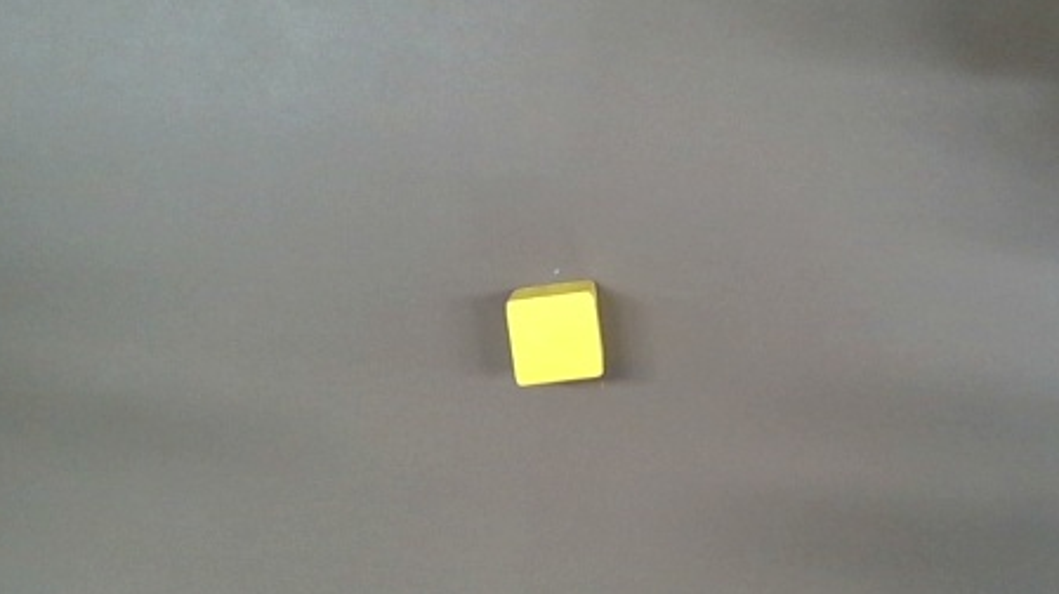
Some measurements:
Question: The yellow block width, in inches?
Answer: 2.0 inches

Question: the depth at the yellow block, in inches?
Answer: 20.0 inches

